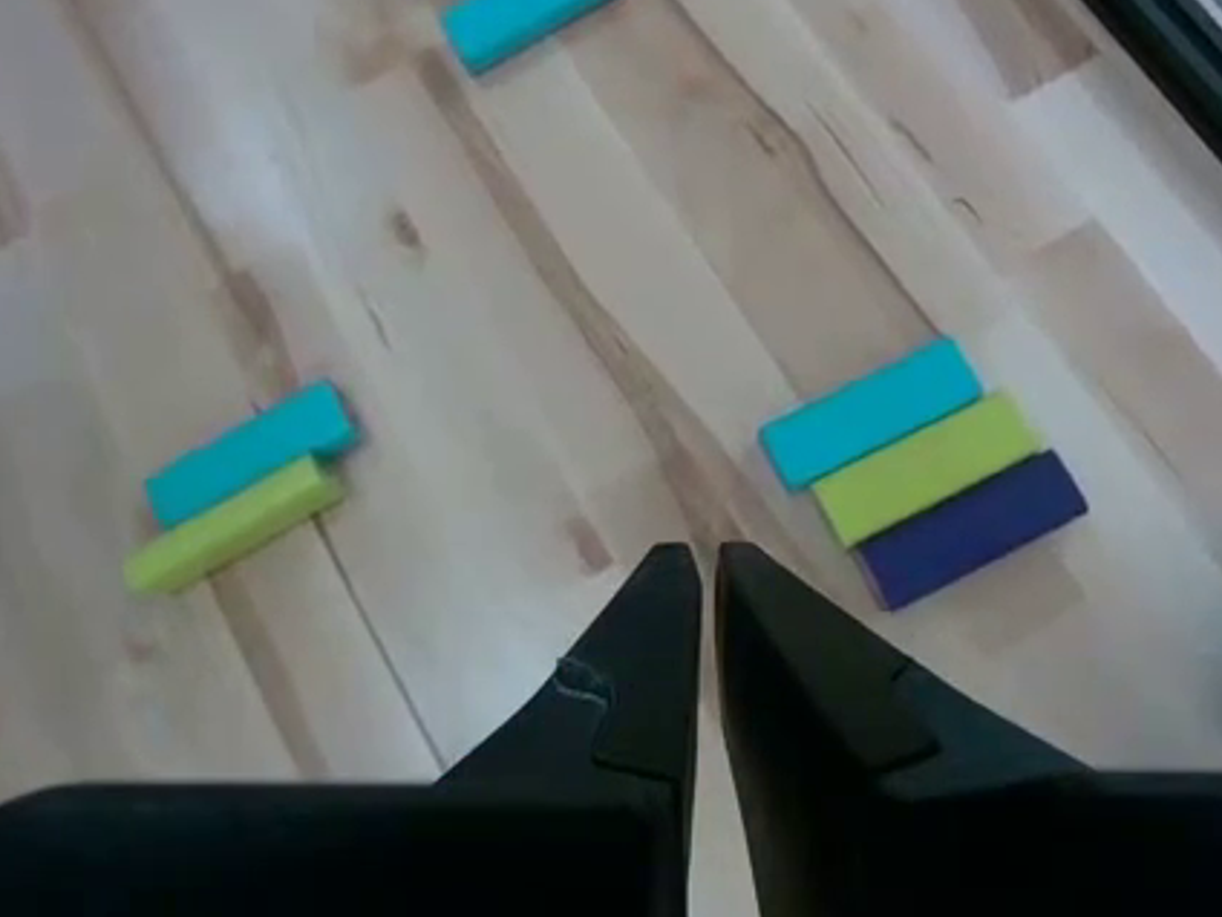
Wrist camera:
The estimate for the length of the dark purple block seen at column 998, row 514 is 0.075 m.
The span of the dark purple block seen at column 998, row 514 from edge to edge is 0.024 m.
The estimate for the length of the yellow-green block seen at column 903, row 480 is 0.076 m.
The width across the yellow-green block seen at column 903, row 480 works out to 0.025 m.
